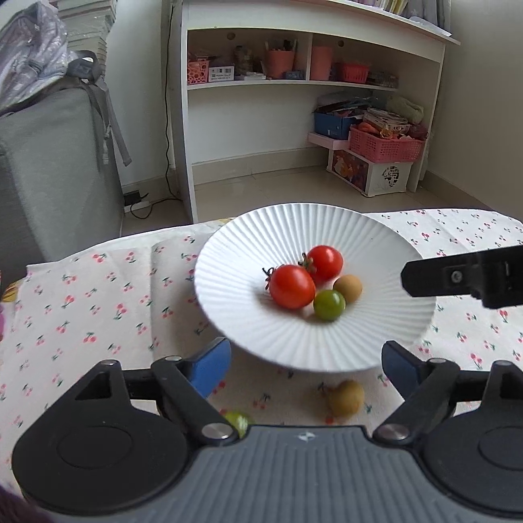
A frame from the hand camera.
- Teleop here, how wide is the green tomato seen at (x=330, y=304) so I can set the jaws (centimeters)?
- I'd estimate 2.7 cm.
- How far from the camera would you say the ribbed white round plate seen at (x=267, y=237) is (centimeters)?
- Roughly 30.7 cm.
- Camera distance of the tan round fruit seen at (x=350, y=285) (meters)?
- Maybe 0.265 m.
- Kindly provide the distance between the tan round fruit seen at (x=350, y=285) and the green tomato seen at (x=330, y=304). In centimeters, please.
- It comes to 3.1 cm.
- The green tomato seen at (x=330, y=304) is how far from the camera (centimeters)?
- Approximately 24.6 cm.
